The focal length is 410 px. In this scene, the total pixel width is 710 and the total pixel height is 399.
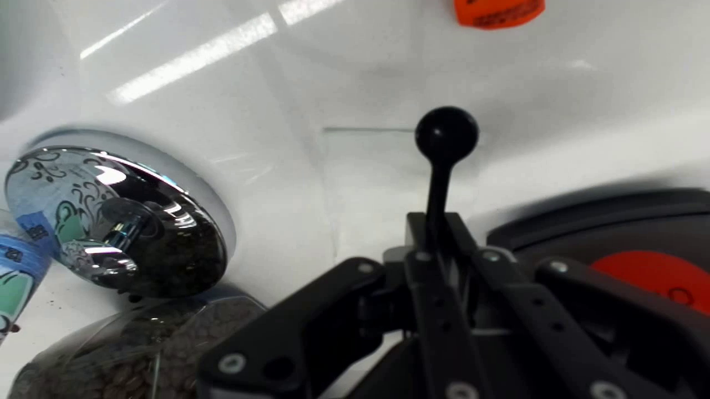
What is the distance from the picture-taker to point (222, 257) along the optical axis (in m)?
0.25

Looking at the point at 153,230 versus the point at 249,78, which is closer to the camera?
the point at 249,78

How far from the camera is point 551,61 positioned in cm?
16.9

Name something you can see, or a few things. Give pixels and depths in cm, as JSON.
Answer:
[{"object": "black ladle", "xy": [447, 136], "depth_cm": 14.0}, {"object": "shiny lid", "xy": [188, 238], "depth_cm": 24.2}]

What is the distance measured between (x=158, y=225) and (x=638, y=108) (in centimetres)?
25.2

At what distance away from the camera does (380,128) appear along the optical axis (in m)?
0.20

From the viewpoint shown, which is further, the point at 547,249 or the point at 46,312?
the point at 46,312

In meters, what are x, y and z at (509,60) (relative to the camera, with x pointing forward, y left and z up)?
(0.170, -0.063, 0.059)

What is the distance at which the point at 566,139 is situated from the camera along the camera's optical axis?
192mm

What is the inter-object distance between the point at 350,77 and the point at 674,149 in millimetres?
155

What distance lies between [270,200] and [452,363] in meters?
0.18

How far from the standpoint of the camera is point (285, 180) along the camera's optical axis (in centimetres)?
22.6

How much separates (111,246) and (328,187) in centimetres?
12.5

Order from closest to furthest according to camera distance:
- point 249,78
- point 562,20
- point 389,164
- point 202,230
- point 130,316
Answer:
1. point 562,20
2. point 249,78
3. point 389,164
4. point 202,230
5. point 130,316

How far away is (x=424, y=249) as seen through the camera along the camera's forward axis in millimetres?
133

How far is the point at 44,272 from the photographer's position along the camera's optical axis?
0.28m

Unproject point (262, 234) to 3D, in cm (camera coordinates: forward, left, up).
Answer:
(25.7, 6.1, -2.1)

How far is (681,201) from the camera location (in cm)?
18.6
